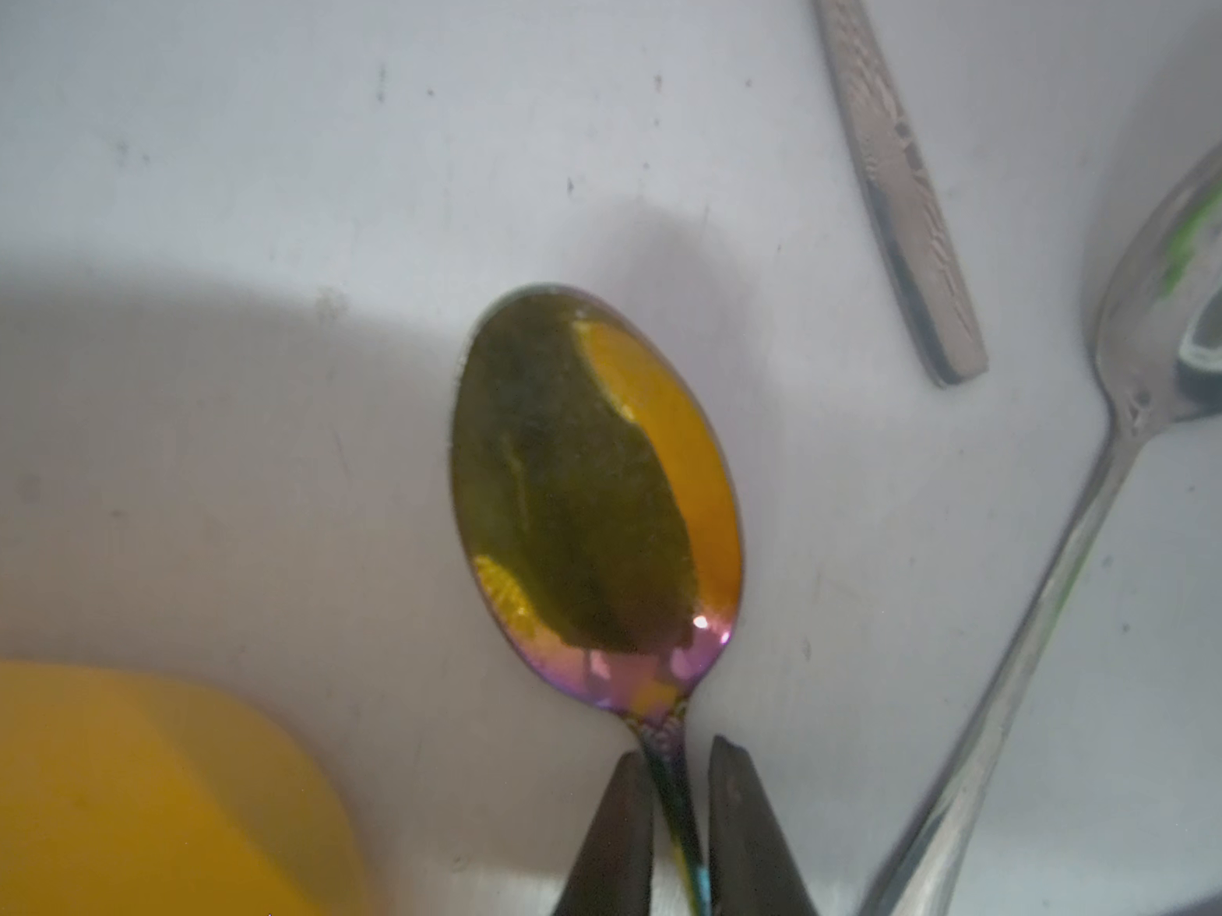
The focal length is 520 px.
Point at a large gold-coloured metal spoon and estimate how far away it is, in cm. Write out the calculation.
Position in the image: (589, 473)
Opposite edges: (511, 643), (740, 552)
Apparent size = sqrt((740 - 511)**2 + (643 - 552)**2) = 246 px
Actual size ~ 3.7 cm
Distance from the camera = focal length * actual size / apparent size = 520 * 3.7 / 246 = 7.8 cm
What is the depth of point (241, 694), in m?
0.093
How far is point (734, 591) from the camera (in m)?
0.082
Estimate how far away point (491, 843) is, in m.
0.096
